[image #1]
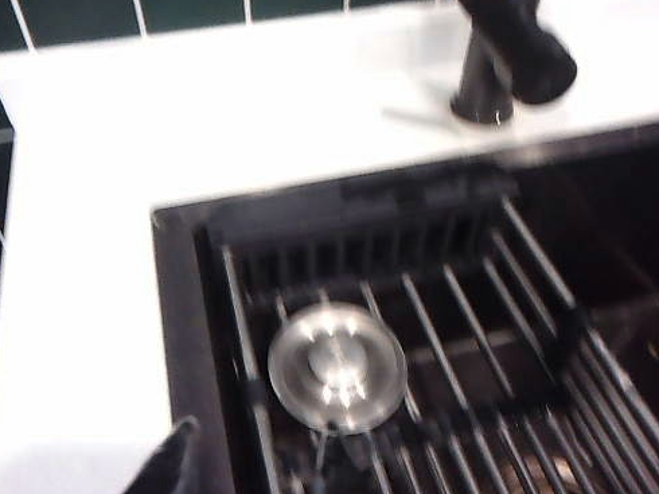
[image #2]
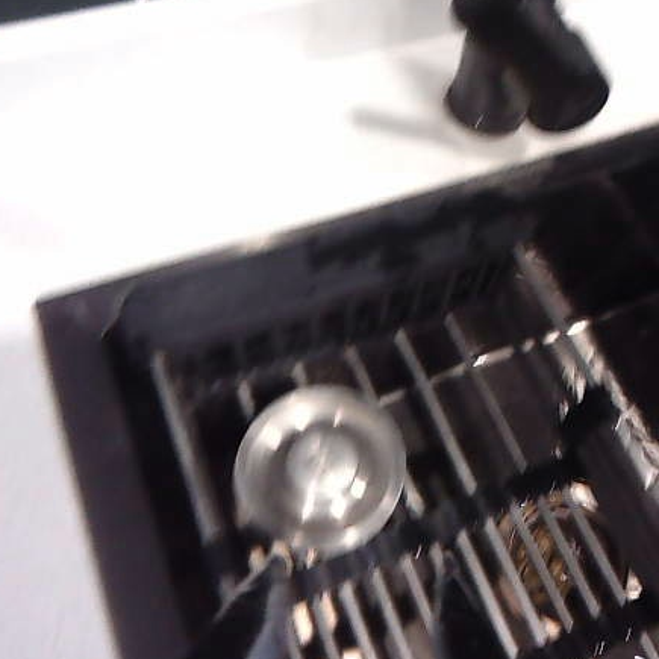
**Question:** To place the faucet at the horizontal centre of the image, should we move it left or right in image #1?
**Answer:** left

